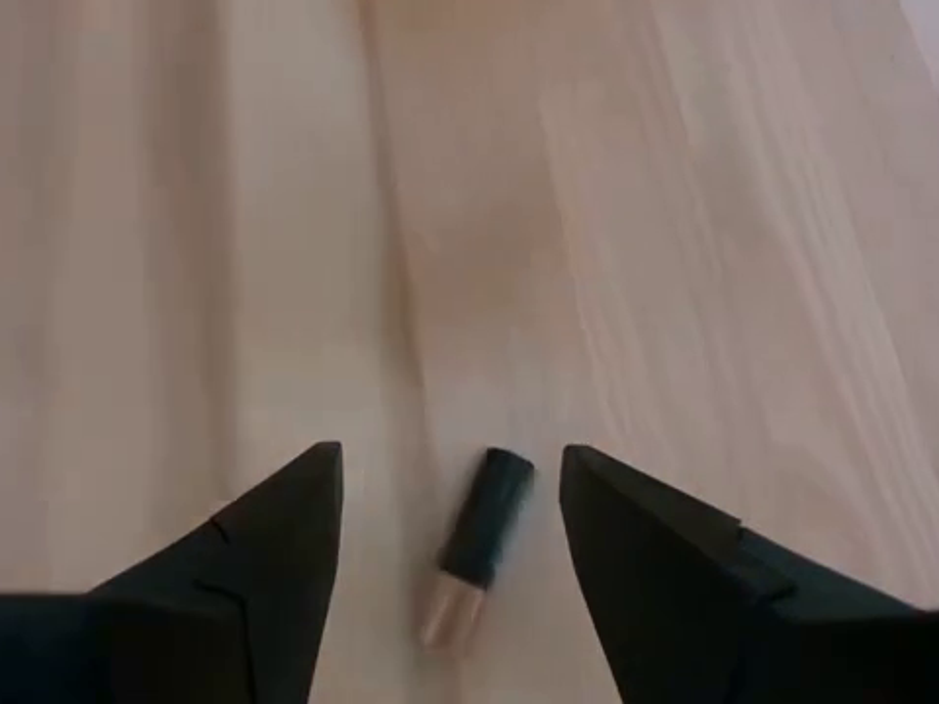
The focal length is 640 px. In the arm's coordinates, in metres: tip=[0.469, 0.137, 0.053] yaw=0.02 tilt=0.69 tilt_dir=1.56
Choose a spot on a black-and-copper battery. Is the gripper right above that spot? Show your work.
Black-and-copper battery: at (468, 558)
Where the gripper would land: (431, 497)
Offset right in the picture ≈ 0.007 m
Offset up in the picture ≈ -0.015 m
Picture right, in the arm's axes = (cos(yaw), sin(yaw)) = (cos(0.02), sin(0.02)) = (1.000, 0.020)
Picture up, in the arm's axes = (-sin(yaw), cos(yaw)) = (-0.020, 1.000)
Move = offset right × picture right + offset up × picture up = 0.007 × (1.000, 0.020) + (-0.015) × (-0.020, 1.000) = (0.007, -0.015) m
Target = tip + move = (0.469, 0.137) + (0.007, -0.015) = (0.476, 0.122) m
Distance to move = √(0.007² + (-0.015)²) = 0.017 m
Lined up (within 0.02 m)? 0.017 < 0.02, so yes
